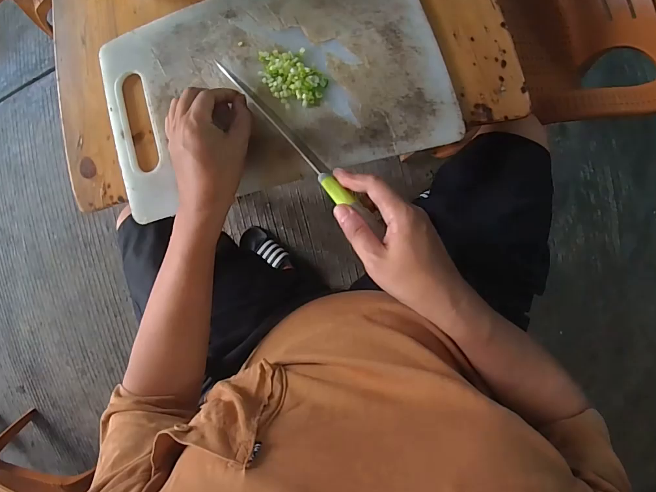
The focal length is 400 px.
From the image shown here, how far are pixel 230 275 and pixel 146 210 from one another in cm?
17.7

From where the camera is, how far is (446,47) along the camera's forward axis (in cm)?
41.5

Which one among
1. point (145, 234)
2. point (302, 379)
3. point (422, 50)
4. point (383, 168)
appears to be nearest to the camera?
point (302, 379)

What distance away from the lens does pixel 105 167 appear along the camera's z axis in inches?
17.26

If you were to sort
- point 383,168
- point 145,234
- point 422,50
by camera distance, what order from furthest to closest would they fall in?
point 383,168, point 145,234, point 422,50

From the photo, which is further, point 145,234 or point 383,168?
point 383,168

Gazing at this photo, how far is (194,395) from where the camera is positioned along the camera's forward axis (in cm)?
38.6

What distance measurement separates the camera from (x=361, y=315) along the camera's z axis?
386 millimetres

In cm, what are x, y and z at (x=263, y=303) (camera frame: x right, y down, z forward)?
(-8.4, 7.5, 51.6)

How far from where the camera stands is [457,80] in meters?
0.419

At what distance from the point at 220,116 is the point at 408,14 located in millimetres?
248

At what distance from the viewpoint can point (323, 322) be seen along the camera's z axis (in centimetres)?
38.3

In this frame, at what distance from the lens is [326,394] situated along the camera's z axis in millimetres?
309

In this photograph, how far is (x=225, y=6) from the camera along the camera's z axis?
40.6 cm

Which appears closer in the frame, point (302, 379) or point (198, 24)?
point (302, 379)

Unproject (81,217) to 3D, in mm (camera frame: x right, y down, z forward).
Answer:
(-731, -93, 1036)

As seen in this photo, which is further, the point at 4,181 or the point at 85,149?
the point at 4,181

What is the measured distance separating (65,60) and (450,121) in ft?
1.667

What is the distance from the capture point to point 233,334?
0.494m

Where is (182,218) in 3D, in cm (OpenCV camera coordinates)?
(-14.4, -2.8, 38.0)

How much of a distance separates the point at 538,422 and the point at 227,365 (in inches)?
14.25

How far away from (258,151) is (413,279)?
217 millimetres

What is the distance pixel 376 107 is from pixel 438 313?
22.5 cm
